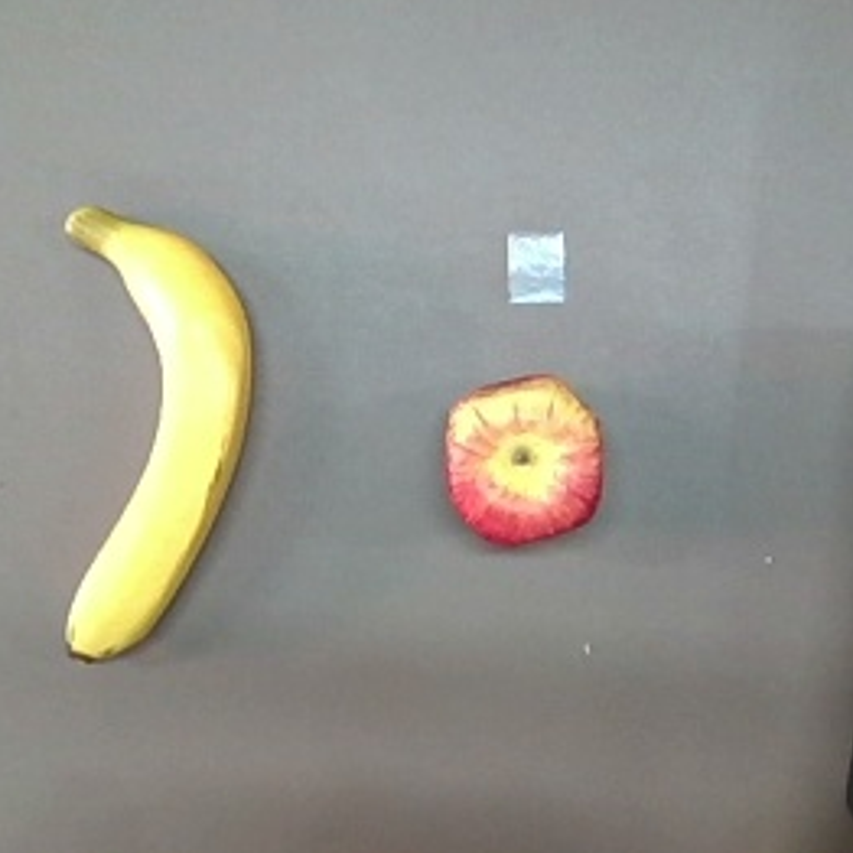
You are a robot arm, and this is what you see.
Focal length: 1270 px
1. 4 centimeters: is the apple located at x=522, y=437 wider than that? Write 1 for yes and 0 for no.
1
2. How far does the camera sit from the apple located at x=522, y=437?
495 millimeters
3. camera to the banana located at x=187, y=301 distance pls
516 millimeters
